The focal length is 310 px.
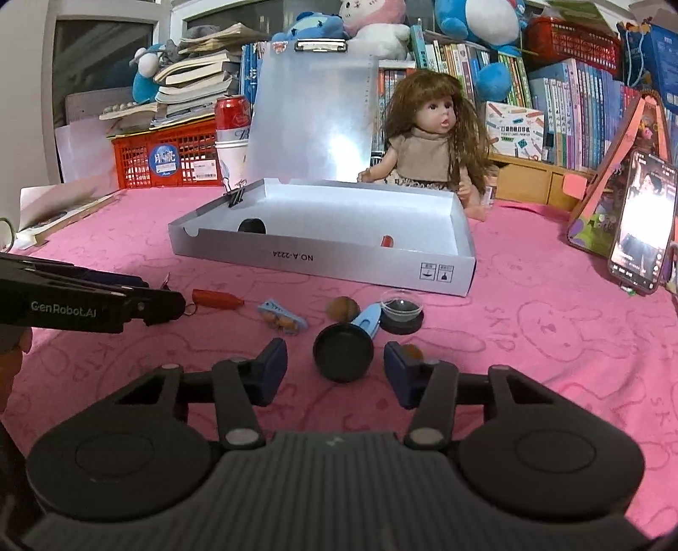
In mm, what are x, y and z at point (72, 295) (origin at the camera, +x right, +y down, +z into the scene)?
(-123, 12, 110)

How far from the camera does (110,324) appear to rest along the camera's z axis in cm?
12.5

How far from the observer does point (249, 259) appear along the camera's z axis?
285 mm

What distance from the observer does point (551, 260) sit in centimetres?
31.5

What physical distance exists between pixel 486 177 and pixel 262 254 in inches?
14.87

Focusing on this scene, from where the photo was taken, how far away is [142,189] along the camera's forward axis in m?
0.64

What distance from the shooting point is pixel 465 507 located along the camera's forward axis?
3.6cm

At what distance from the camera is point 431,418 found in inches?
2.46

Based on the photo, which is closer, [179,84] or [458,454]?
[458,454]

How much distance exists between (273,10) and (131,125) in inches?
19.36

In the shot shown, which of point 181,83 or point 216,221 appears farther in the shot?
point 181,83

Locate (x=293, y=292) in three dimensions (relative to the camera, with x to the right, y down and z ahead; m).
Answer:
(-0.033, 0.018, 0.253)

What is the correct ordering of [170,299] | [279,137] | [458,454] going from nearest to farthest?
[458,454]
[170,299]
[279,137]

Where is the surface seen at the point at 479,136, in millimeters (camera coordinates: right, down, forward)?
(230, -213, 435)

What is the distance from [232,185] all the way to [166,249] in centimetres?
26.4

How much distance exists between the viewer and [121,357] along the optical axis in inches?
6.89

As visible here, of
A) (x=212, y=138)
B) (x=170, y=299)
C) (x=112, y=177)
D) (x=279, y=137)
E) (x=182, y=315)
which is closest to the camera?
(x=170, y=299)

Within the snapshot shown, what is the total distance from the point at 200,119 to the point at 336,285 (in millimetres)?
508

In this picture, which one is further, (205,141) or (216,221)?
(205,141)

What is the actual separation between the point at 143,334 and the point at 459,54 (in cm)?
66.5

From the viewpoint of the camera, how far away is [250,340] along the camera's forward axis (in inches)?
7.90

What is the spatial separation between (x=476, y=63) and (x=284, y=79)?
375 millimetres

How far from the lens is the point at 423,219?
1.326 feet
